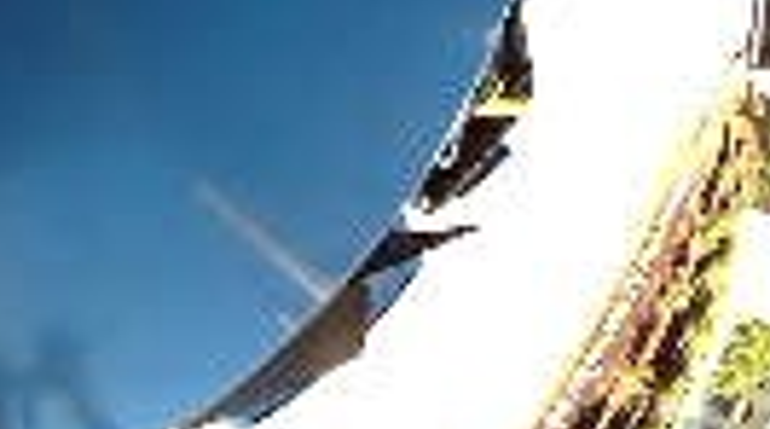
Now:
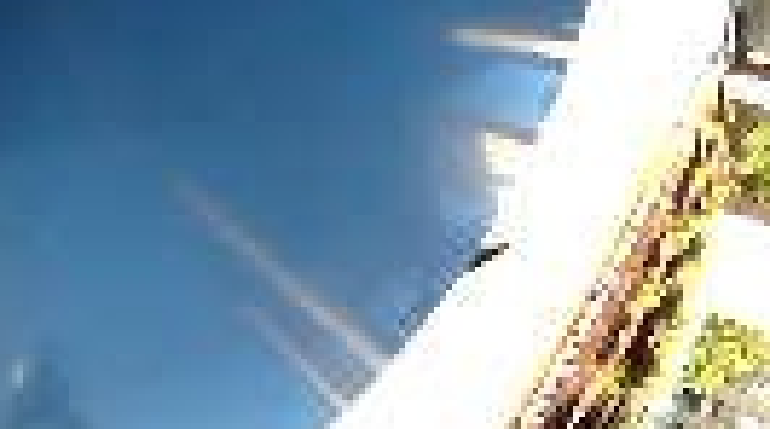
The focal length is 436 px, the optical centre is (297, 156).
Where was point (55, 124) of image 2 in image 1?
[7, 90]
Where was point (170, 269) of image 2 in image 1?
[94, 200]
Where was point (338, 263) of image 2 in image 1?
[247, 212]
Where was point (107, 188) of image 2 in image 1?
[44, 135]
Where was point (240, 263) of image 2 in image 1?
[152, 201]
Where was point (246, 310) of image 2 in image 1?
[162, 242]
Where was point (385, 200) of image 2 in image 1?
[288, 159]
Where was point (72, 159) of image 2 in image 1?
[19, 114]
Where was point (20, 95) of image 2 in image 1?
out of view
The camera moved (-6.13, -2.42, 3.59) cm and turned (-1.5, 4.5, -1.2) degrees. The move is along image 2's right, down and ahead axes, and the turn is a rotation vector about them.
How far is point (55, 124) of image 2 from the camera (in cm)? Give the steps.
In image 1: (7, 90)
Lens distortion: too large to triangulate
Depth by eye: about 10.5 cm
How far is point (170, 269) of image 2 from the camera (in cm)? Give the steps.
In image 1: (94, 200)
Lens distortion: too large to triangulate
Depth by eye: about 13.7 cm
